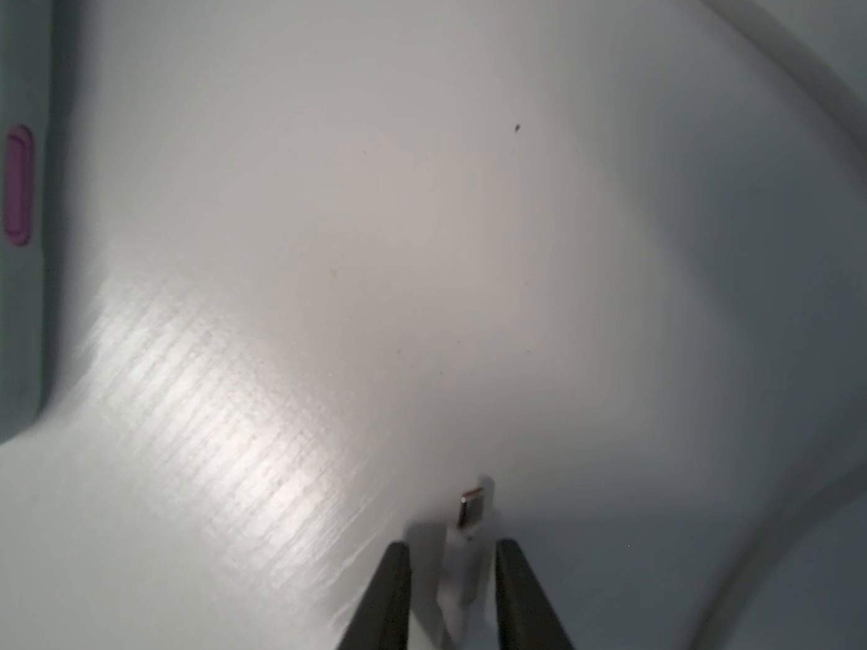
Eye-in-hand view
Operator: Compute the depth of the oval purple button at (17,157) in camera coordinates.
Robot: around 0.082 m
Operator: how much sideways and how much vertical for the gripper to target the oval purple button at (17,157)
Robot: 0.084 m left, then 0.077 m up
